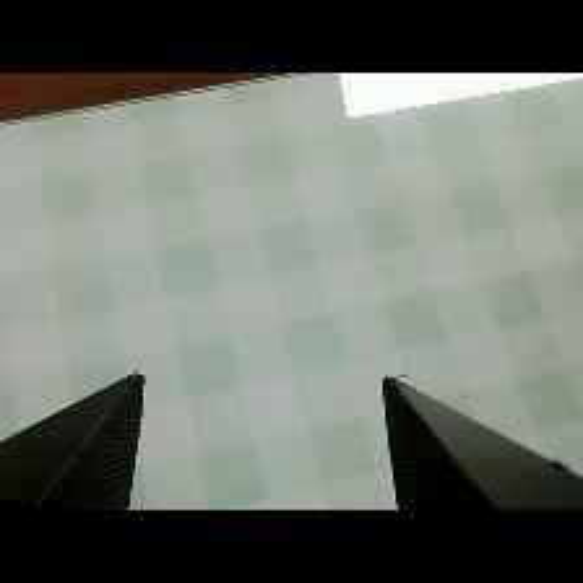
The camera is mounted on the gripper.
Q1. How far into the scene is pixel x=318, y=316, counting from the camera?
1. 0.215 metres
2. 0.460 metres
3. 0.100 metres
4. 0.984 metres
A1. 2. 0.460 metres

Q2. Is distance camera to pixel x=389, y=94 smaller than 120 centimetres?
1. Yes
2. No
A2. 1. Yes

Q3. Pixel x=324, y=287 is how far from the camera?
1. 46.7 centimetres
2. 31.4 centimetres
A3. 1. 46.7 centimetres

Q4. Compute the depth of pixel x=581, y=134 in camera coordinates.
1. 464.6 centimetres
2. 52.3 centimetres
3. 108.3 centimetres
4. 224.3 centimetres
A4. 2. 52.3 centimetres

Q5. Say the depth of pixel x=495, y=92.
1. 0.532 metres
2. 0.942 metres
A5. 1. 0.532 metres

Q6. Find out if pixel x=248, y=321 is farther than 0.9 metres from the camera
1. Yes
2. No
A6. 2. No

